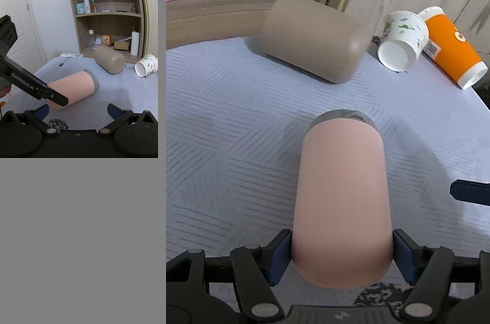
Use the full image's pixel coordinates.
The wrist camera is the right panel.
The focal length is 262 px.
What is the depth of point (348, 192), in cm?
14.0
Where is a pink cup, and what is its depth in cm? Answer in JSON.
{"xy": [342, 198], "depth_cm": 13.8}
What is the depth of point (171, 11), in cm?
40.6
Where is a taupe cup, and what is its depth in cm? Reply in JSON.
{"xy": [312, 42], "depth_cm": 23.4}
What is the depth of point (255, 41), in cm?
28.1
